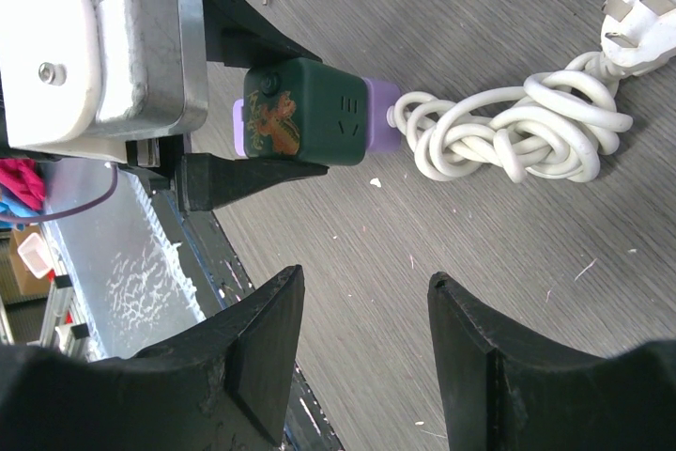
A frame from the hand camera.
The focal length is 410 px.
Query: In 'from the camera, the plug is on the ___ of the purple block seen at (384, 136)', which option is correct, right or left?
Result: Right
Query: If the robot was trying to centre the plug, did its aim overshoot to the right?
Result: No
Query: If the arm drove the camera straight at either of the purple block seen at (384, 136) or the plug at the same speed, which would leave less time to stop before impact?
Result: The plug
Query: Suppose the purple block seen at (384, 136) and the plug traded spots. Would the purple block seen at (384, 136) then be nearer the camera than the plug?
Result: Yes
